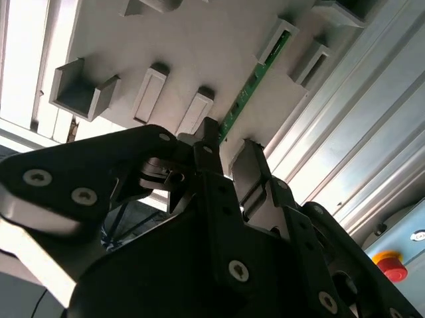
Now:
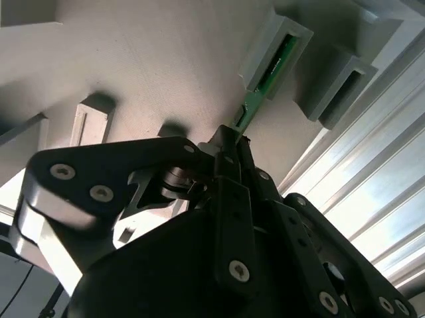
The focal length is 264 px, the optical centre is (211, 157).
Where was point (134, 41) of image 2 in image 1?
[180, 36]
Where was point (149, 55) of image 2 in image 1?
[189, 44]
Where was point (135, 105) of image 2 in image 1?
[179, 78]
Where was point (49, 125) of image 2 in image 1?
[121, 96]
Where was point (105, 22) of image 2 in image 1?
[162, 25]
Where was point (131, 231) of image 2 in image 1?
hidden
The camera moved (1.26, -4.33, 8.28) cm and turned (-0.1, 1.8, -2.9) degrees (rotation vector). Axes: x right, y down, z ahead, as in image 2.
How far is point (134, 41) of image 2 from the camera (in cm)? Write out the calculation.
Match in image 1: (180, 36)
Lens distortion: small
With the camera's turn undone = (180, 36) rotated by (0.1, -1.8, 2.9) degrees = (178, 33)
Disparity in x = 178 - 134 = 44 px
Pixels from centre = 178 - 211 = -33 px
Depth = (focal length · move right - pixels from centre · move ahead) / disparity = (264 · 1.26 - (-33) · 8.28) / 44 = (332.64 - (-273.24)) / 44 = 605.88 / 44 = 13.8 cm
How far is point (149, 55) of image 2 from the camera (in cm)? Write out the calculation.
Match in image 1: (189, 44)
Lens distortion: small
With the camera's turn undone = (189, 44) rotated by (0.1, -1.8, 2.9) degrees = (186, 42)
Disparity in x = 186 - 149 = 37 px
Pixels from centre = 186 - 211 = -25 px
Depth = (focal length · move right - pixels from centre · move ahead) / disparity = (264 · 1.26 - (-25) · 8.28) / 37 = (332.64 - (-207)) / 37 = 539.64 / 37 = 14.6 cm
